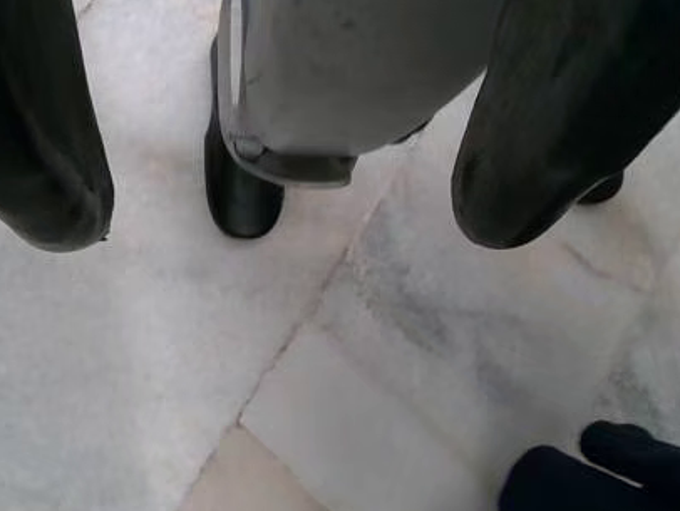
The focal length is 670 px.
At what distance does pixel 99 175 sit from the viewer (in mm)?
93

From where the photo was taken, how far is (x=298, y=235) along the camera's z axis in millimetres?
597

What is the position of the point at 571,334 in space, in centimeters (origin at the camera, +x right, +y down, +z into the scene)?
(21.4, 7.4, 64.1)

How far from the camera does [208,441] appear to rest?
56.6cm

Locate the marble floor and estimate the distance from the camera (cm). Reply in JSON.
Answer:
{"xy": [71, 416], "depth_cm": 54.6}

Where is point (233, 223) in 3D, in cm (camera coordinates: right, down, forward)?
(-9.1, -2.7, 56.6)

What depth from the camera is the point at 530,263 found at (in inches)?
25.16

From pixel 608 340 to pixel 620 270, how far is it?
0.067 metres

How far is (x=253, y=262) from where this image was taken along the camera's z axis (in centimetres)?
58.7

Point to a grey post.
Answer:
(374, 30)

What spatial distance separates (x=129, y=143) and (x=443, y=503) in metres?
0.425

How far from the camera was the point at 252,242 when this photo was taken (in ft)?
1.929

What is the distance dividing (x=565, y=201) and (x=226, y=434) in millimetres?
523

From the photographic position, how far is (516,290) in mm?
634

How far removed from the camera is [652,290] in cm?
66.0

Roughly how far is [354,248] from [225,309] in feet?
0.419
